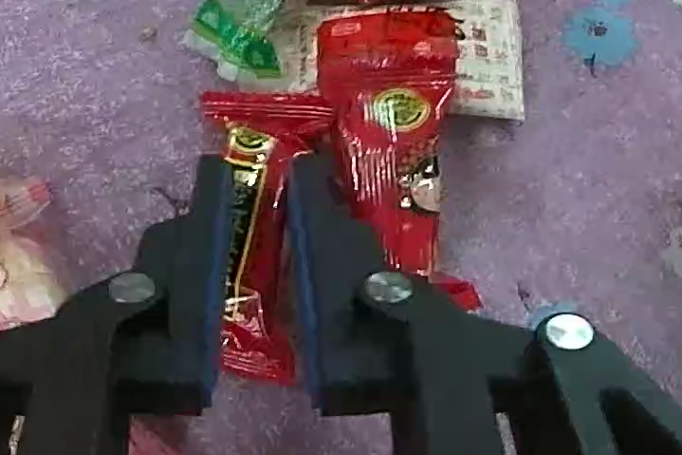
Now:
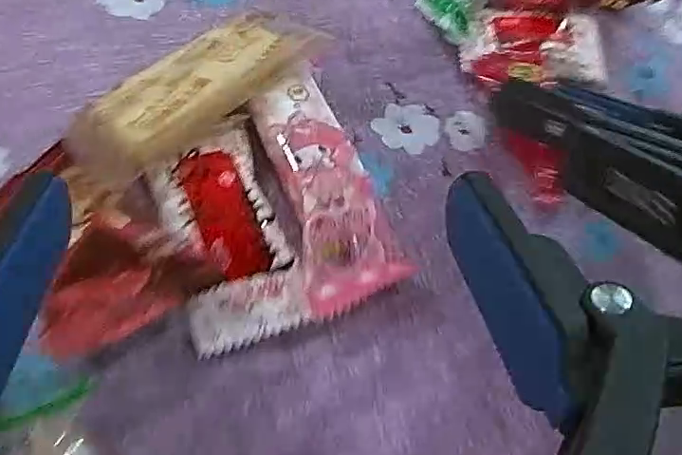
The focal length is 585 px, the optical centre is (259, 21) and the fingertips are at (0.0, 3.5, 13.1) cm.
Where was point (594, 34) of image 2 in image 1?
[500, 23]
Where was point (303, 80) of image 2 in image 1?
out of view
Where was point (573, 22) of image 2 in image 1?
[462, 10]
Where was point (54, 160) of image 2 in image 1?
out of view
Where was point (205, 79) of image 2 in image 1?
out of view
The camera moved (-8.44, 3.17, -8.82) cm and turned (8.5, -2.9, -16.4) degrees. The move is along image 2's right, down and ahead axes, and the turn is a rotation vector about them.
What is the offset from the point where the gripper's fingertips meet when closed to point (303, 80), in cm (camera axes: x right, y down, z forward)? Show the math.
In image 1: out of view, so can't triangulate
Depth ≈ 20.1 cm
Right of the camera = (x - centre x) × depth / focal length = (303 - 259) × 20.1 / 585 = 1.5 cm
Down from the camera = (y - centre y) × depth / focal length = (80 - 21) × 20.1 / 585 = 2.0 cm
Offset = (right, down, depth) - fingertips = (1.5, 2.0, 20.1) - (0.0, 3.5, 13.1) = (1.5, -1.5, 7.0) cm
Between the fingers? no
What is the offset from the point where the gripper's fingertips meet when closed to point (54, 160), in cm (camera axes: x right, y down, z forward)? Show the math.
In image 1: out of view, so can't triangulate
Depth ≈ 17.2 cm
Right of the camera ≈ -6.4 cm
Down from the camera ≈ 4.3 cm
Offset = (right, down, depth) - fingertips = (-6.4, 4.3, 17.2) - (0.0, 3.5, 13.1) = (-6.4, 0.8, 4.1) cm
Between the fingers? no
